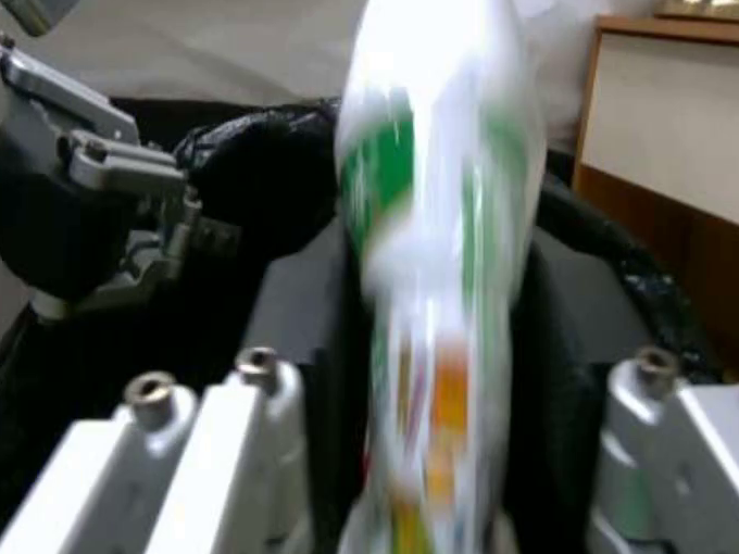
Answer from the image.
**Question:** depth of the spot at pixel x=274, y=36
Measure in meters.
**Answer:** 0.633

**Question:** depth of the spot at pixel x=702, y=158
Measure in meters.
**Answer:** 0.612

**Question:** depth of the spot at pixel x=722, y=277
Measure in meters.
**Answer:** 0.896

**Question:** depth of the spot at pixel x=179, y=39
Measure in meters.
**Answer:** 0.601

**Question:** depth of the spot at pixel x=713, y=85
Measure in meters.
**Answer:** 0.593

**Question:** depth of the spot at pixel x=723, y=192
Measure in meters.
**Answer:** 0.592

